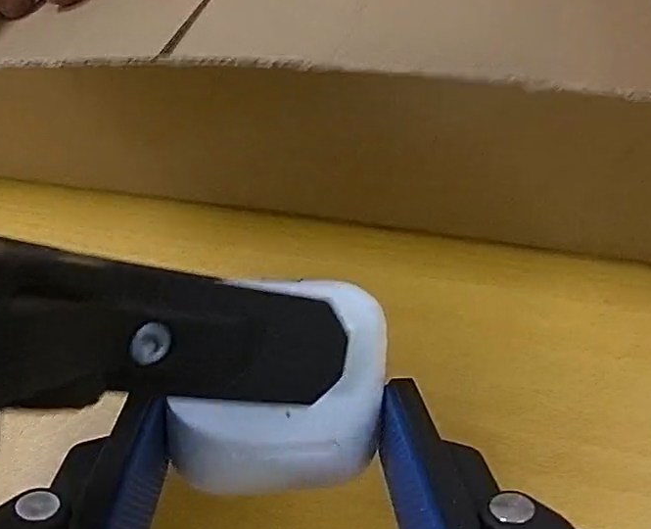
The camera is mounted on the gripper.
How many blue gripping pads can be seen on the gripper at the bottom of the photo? There are two blue gripping pads.
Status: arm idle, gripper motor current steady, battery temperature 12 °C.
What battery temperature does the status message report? 12 °C
What's the range from the camera to the low cardboard box near x=318, y=150? I'd estimate 18.6 cm.
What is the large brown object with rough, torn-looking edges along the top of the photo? It is a cardboard box.
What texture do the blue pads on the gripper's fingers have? Fine ridges
By what amount is the spot at x=373, y=207 deeper than the spot at x=635, y=202? 3.9 cm behind.
